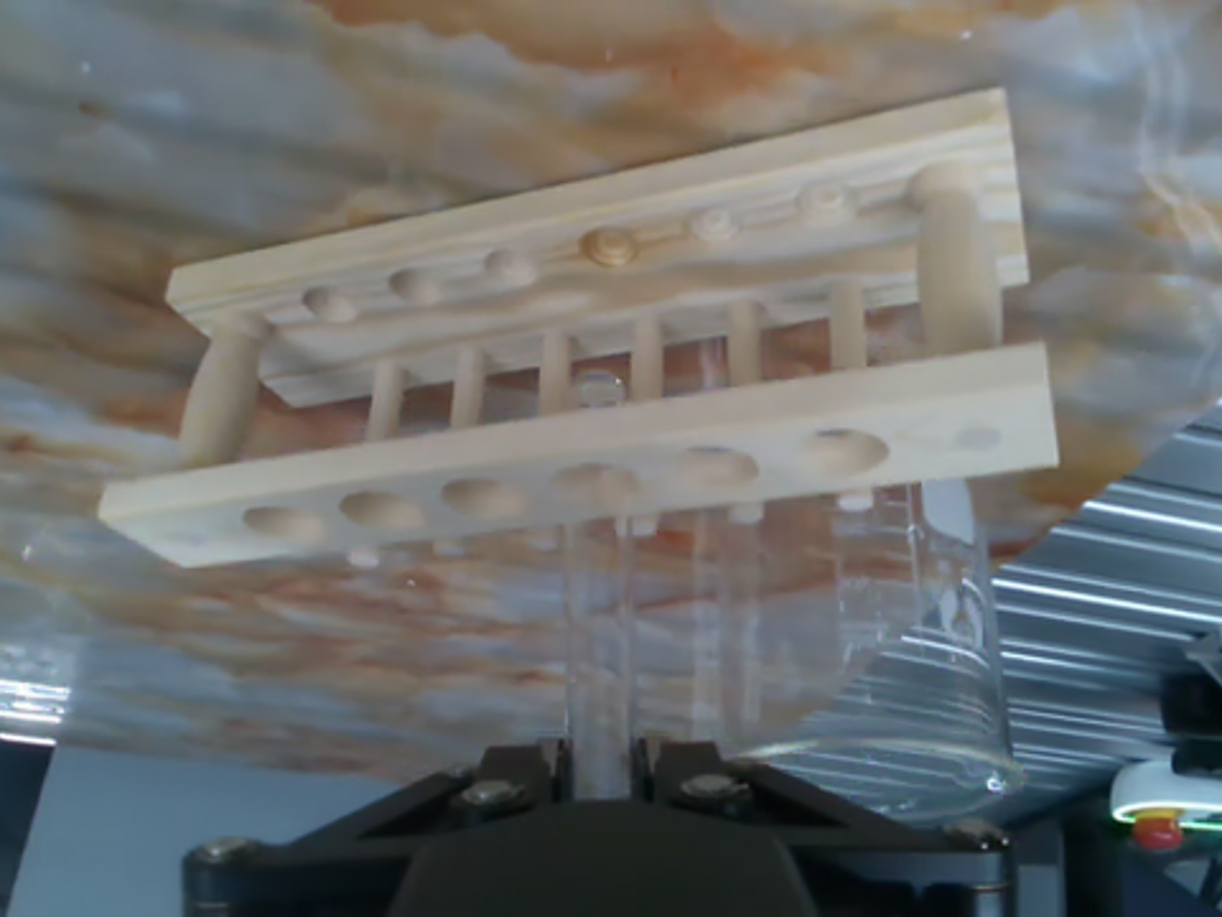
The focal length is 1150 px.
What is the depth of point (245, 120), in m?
0.29
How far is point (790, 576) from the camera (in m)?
0.35
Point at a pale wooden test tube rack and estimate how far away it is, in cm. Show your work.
Pixel: (838, 220)
Opposite edges: (183, 463), (1023, 278)
Apparent size = sqrt((1023 - 183)**2 + (463 - 278)**2) = 860 px
Actual size ~ 23.0 cm
Distance = focal length * actual size / apparent size = 1150 * 23.0 / 860 = 30.8 cm
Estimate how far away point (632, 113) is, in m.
0.28
